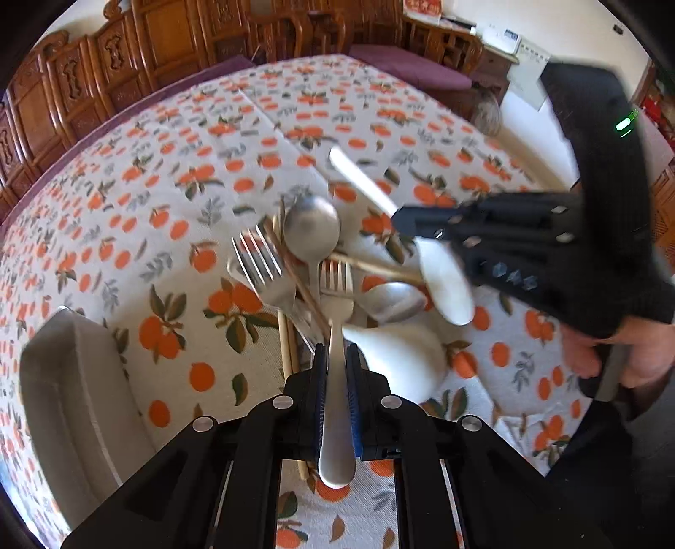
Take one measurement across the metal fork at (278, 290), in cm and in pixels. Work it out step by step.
Real span ≈ 2.6 cm
Edges: (261, 301), (294, 281)
Span in pixels = √((294 - 261)² + (301 - 281)²) = 39 px
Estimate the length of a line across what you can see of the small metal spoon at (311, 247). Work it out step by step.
Real span ≈ 3.6 cm
Edges: (284, 238), (329, 253)
Span in pixels = √((329 - 284)² + (253 - 238)²) = 47 px
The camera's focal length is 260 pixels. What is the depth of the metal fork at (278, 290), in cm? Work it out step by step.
Distance = focal length · real span / span in pixels = 260 · 2.6 / 39 = 17.3 cm
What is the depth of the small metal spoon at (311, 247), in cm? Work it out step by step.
Distance = focal length · real span / span in pixels = 260 · 3.6 / 47 = 19.9 cm
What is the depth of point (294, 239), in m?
0.189
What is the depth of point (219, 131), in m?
0.275
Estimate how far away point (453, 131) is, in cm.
30.9
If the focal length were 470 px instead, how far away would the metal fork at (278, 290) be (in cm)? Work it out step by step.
Distance = focal length · real span / span in pixels = 470 · 2.6 / 39 = 31.3 cm
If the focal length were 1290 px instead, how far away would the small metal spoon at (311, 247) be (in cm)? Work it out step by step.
Distance = focal length · real span / span in pixels = 1290 · 3.6 / 47 = 98.8 cm
